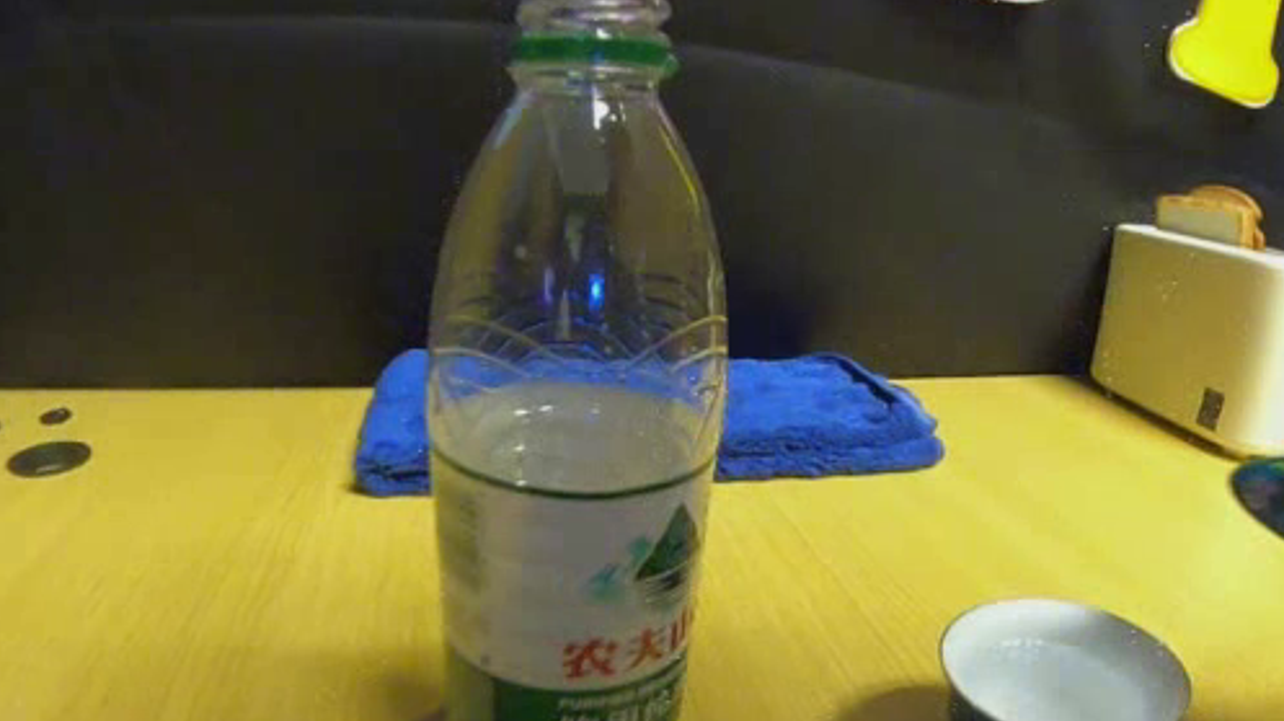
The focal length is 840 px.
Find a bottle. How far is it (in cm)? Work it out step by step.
Position in the image: (577, 414)
Endpoints: (428, 430), (719, 449)
Apparent span = √((719 - 428)² + (449 - 430)²) = 292 px
True span ≈ 5.7 cm
Distance from the camera = focal length · true span / apparent span = 840 · 5.7 / 292 = 16.4 cm
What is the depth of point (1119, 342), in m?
0.606
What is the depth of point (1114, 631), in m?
0.218
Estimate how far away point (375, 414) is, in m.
0.462
